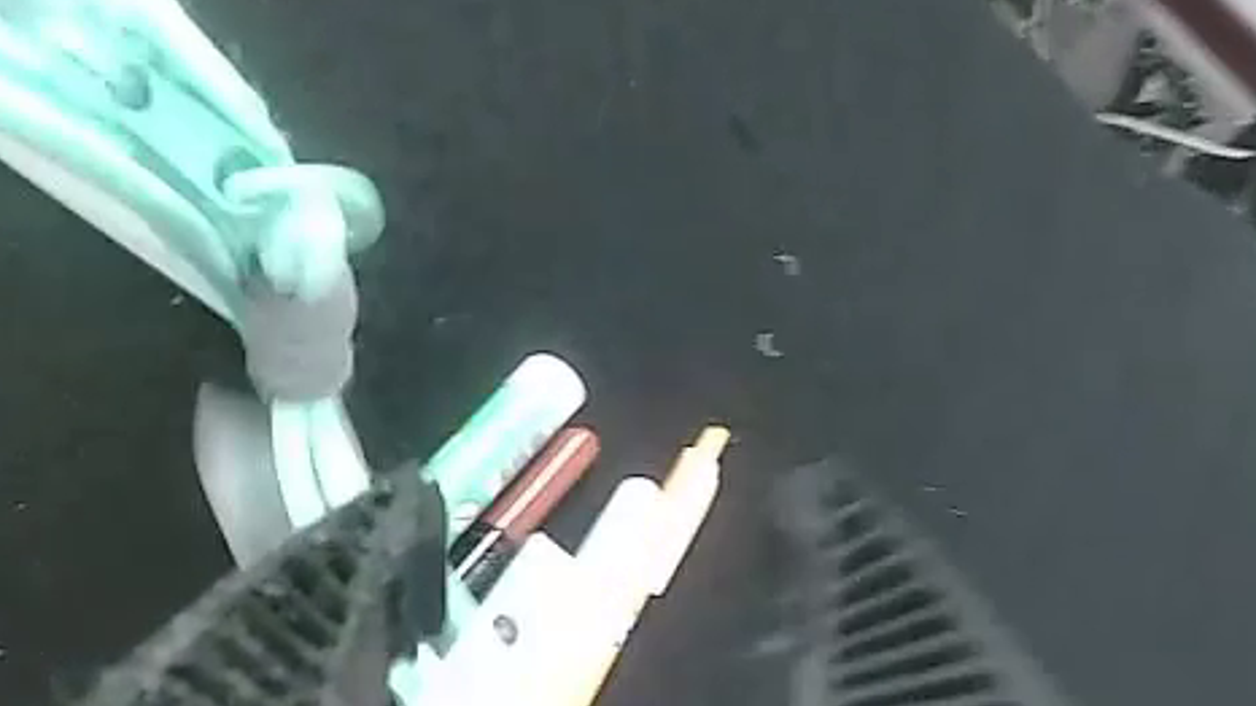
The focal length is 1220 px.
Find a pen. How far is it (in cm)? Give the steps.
Position in the image: (489, 545)
Edges: (461, 579), (583, 429)
Size in pixels = √((583 − 461)² + (579 − 429)²) = 193 px
Real size ≈ 5.7 cm
Depth = focal length × real size / size in pixels = 1220 × 5.7 / 193 = 36.0 cm
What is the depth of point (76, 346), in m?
0.314
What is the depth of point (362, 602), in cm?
10.5
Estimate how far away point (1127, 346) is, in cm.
44.6
